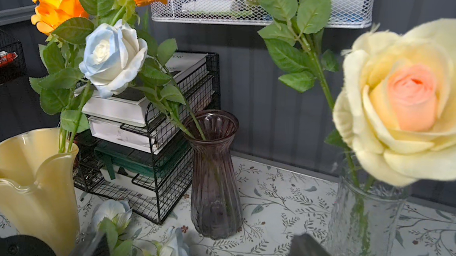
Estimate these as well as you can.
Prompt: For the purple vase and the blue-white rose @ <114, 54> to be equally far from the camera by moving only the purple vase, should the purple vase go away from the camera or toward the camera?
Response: toward the camera

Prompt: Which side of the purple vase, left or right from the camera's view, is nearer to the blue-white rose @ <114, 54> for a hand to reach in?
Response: left

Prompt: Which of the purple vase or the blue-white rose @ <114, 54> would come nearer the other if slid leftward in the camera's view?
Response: the purple vase

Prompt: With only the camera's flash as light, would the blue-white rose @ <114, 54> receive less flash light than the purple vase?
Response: no

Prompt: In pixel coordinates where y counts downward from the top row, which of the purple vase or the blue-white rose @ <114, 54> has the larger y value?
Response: the purple vase

